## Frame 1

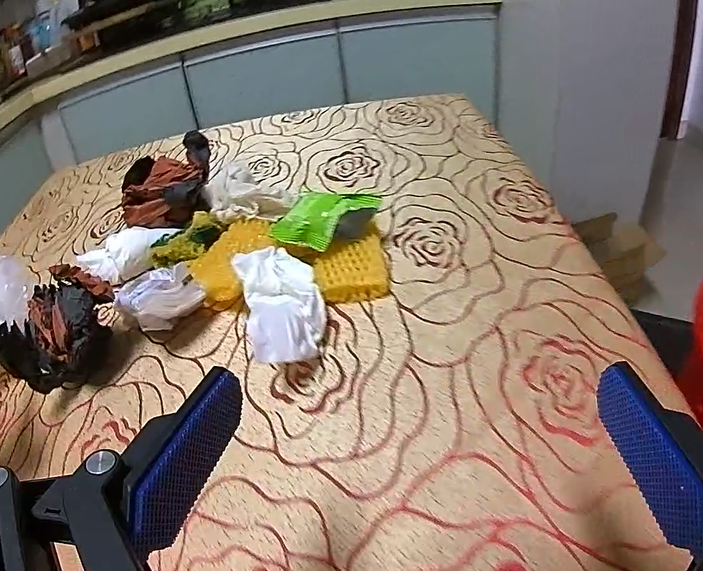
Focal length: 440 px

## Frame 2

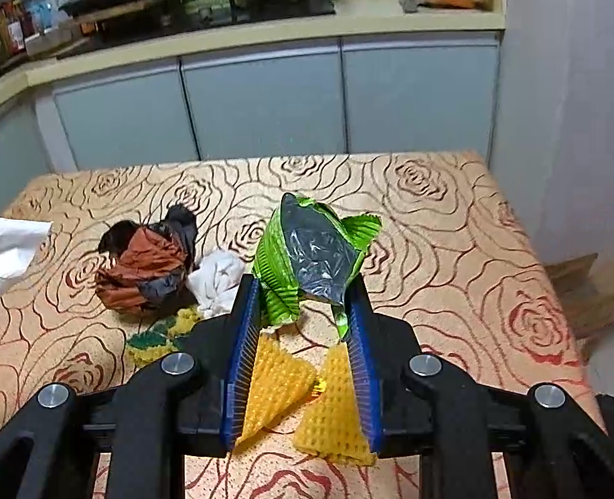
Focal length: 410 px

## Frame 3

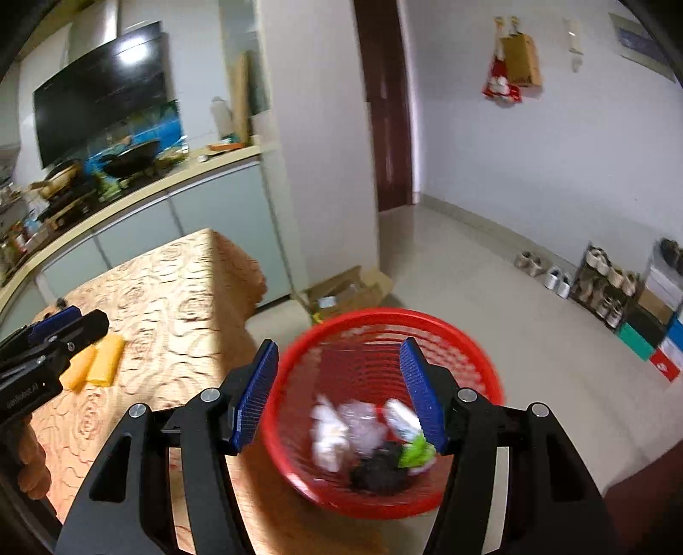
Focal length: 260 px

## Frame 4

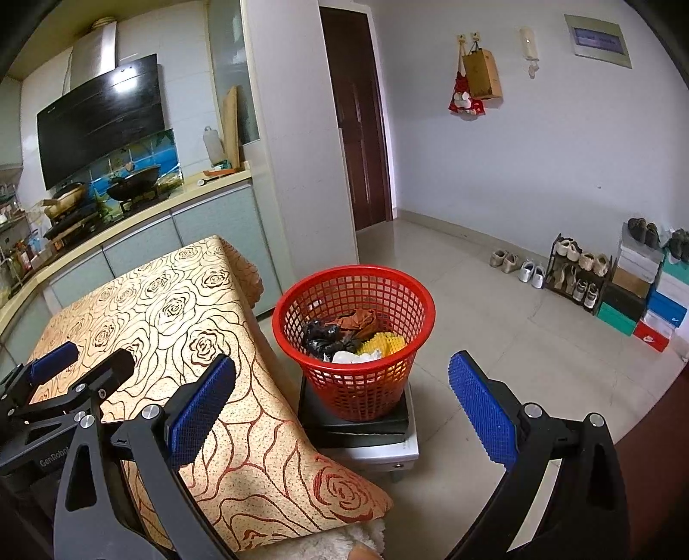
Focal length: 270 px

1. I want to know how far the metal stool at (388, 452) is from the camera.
roughly 410mm
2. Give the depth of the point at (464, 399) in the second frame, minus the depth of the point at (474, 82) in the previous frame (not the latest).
-1107mm
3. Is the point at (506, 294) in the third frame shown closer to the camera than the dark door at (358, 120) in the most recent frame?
yes
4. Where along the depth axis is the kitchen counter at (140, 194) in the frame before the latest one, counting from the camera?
roughly 723mm
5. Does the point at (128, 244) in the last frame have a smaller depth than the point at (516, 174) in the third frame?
yes
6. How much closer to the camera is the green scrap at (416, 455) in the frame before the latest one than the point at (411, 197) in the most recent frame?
1990mm
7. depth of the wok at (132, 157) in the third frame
roughly 745mm
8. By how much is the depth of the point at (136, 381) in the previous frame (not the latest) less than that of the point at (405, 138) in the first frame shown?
237mm
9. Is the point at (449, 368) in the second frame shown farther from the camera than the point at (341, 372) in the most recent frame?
no
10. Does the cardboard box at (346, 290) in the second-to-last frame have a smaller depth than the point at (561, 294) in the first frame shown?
no
